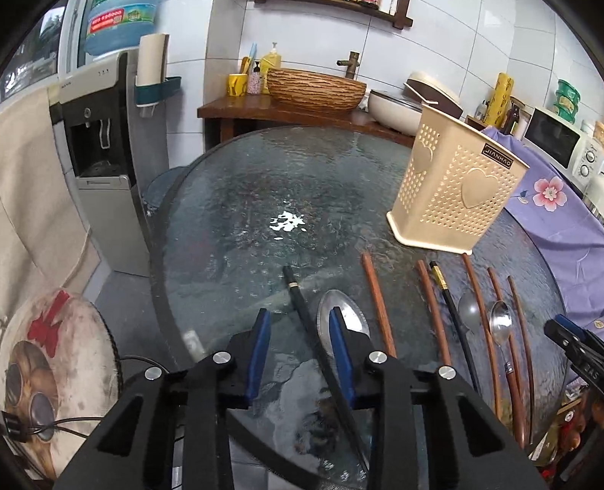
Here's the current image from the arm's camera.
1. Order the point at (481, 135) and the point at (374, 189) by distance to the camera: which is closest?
The point at (481, 135).
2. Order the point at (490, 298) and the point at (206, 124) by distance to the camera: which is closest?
The point at (490, 298).
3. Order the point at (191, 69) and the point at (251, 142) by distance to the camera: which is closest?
The point at (251, 142).
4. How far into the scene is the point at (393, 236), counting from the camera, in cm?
27 cm.
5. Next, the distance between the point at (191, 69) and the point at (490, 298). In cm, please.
101 cm.
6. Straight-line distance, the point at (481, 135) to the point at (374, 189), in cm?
21 cm.
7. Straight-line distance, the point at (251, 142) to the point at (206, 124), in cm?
49 cm.
